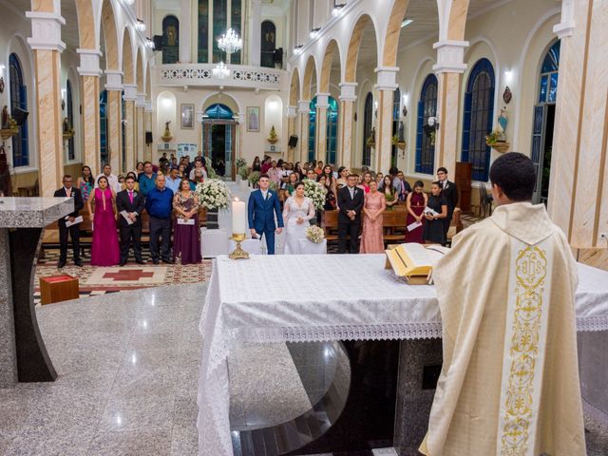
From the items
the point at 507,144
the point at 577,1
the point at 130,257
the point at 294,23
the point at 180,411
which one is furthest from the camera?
the point at 294,23

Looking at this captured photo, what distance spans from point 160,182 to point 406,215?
4787mm

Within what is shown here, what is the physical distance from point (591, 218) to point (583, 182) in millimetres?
436

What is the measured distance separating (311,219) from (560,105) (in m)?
4.34

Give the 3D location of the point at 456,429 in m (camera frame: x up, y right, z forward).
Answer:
(-1.01, 0.76, 3.03)

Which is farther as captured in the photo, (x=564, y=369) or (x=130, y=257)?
(x=130, y=257)

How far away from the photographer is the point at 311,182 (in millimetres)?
10484

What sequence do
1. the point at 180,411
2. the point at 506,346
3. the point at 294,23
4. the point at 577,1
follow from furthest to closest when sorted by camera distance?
the point at 294,23 → the point at 577,1 → the point at 180,411 → the point at 506,346

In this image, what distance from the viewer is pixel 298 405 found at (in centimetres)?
434

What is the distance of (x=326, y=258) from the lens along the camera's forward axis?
4.23 meters

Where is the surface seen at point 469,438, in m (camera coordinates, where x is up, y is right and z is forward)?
(-1.05, 0.82, 3.01)

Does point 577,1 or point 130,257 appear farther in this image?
point 130,257

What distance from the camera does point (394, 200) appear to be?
484 inches

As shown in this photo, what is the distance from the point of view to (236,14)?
30.4 meters

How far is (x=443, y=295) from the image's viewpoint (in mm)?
3064

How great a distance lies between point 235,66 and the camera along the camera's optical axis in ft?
97.1

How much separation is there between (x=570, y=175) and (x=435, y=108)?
13835 mm

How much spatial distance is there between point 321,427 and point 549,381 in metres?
1.35

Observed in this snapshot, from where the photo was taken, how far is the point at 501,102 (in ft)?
53.7

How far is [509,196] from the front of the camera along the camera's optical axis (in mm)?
2934

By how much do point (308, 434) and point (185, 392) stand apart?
125cm

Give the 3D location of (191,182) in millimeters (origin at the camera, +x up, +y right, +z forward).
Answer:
(1001, -2497, 13445)

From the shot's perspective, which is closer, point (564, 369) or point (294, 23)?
point (564, 369)
